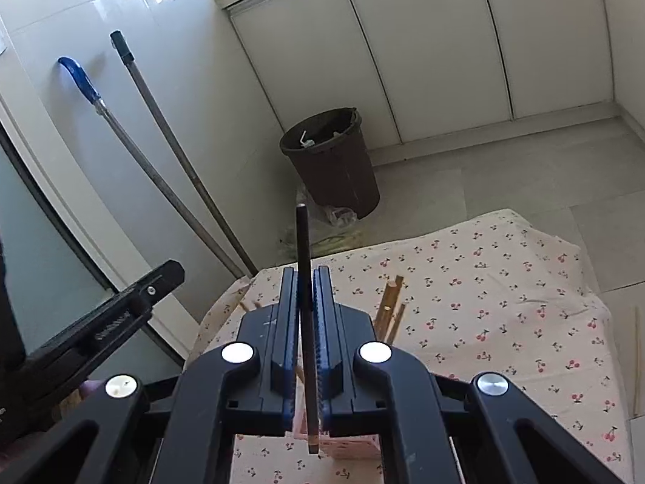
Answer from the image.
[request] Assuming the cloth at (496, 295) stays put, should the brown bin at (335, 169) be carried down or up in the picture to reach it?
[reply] down
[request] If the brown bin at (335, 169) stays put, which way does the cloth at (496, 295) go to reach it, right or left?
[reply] left
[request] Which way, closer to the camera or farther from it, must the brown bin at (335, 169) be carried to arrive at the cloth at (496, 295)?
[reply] closer
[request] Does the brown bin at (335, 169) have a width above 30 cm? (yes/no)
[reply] no
